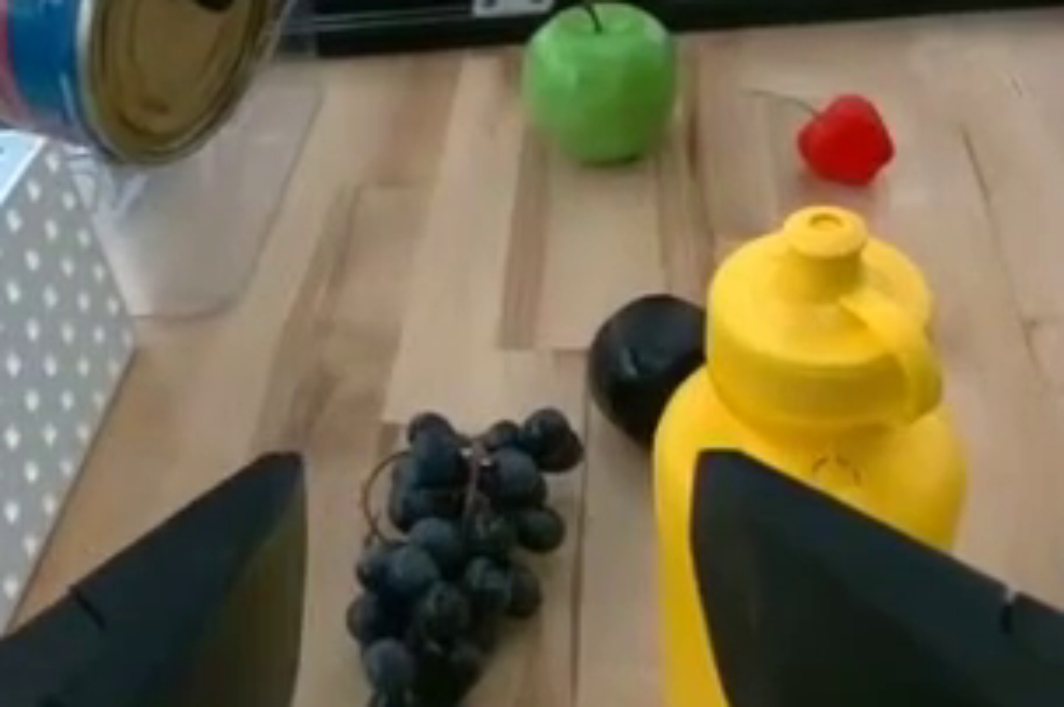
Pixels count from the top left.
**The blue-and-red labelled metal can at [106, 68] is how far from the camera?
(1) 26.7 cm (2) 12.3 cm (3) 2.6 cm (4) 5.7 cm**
(1) 26.7 cm

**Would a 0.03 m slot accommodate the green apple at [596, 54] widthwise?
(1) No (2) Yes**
(1) No

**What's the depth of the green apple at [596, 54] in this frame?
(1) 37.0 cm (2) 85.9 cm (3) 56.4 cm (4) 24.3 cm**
(3) 56.4 cm

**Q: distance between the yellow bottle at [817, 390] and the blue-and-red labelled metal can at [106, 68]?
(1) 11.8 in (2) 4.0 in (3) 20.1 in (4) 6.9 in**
(4) 6.9 in

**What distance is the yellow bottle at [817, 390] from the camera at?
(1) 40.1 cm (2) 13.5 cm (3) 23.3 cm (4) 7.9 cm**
(3) 23.3 cm

